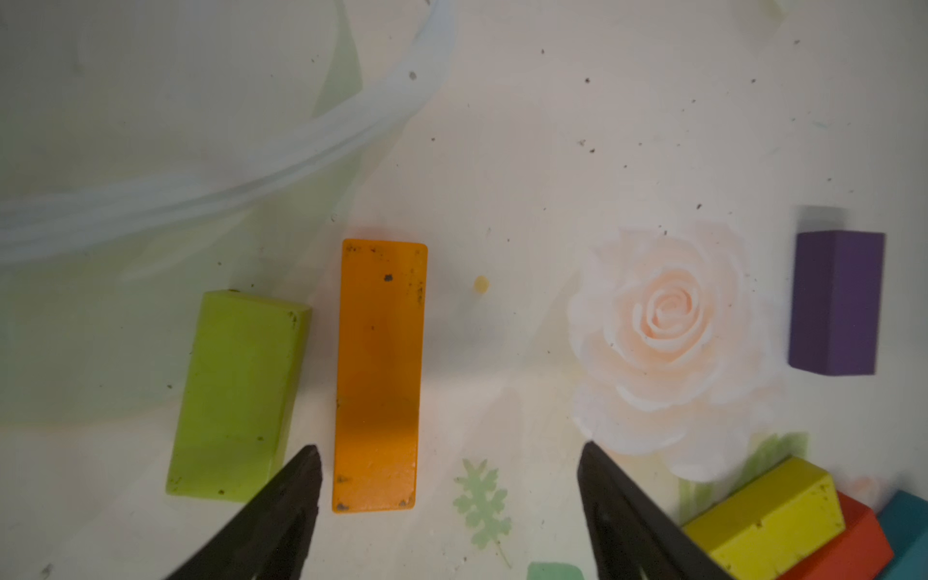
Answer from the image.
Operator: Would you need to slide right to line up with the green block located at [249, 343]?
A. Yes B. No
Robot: B.
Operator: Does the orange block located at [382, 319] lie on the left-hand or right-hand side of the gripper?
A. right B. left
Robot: B.
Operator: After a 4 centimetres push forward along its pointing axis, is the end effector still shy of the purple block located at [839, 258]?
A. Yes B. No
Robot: A.
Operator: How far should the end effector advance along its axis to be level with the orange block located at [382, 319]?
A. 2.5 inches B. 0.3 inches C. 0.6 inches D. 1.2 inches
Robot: D.
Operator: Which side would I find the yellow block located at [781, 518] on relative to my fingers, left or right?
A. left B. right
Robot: B.
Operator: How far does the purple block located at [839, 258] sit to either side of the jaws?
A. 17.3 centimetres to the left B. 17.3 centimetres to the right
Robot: B.
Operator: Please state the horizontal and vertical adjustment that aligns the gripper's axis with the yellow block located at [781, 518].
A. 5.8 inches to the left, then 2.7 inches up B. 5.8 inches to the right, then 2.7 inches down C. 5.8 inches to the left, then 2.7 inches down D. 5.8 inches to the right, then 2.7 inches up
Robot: B.
